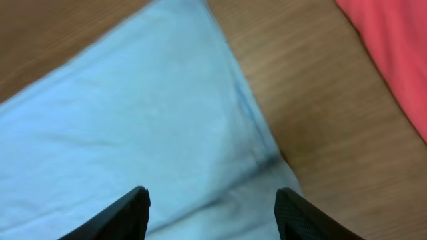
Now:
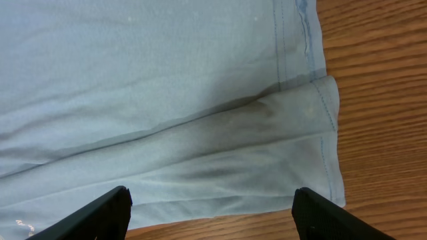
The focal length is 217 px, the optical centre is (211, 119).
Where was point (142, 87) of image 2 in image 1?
hidden
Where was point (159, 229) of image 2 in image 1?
out of view
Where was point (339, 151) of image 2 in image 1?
out of view
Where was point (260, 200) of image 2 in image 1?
out of view
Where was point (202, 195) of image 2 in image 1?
out of view
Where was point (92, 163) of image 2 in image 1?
out of view
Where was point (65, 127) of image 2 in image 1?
out of view
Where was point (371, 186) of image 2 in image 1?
out of view
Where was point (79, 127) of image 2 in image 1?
out of view
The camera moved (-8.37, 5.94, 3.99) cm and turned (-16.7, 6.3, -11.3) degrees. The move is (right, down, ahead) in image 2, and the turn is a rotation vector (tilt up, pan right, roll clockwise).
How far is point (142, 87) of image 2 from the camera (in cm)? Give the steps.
Same point in image 1: hidden, so can't triangulate
Depth by eye ~ 21.2 cm
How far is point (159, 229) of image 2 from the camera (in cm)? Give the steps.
Same point in image 1: out of view, so can't triangulate
Depth by eye ~ 26.6 cm
